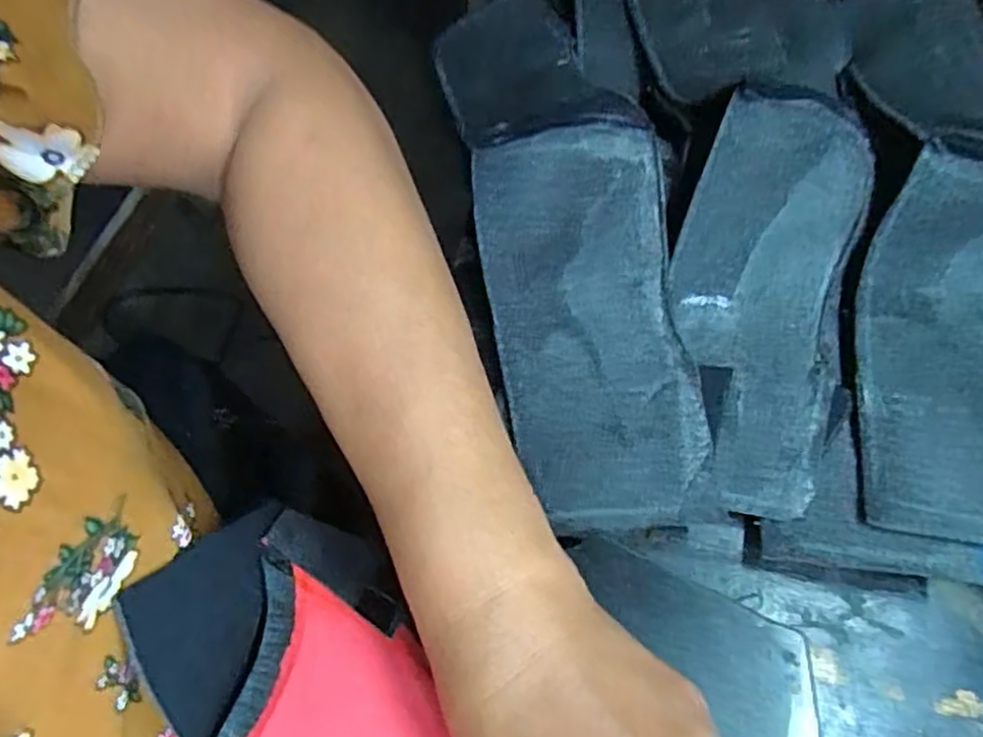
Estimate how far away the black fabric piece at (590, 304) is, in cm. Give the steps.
Edges: (554, 129), (629, 529)
True size ≈ 19.7 cm
Size in pixels = √((629 − 554)² + (529 − 129)²) = 407 px
Focal length ≈ 690 px
Distance from the camera = focal length × true size ÷ size in pixels = 690 × 19.7 ÷ 407 = 33.4 cm
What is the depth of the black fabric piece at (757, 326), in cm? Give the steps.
Edges: (800, 97), (725, 510)
True size ≈ 19.9 cm
Size in pixels = √((800 − 725)² + (510 − 97)²) = 420 px
Distance from the camera = focal length × true size ÷ size in pixels = 690 × 19.9 ÷ 420 = 32.7 cm
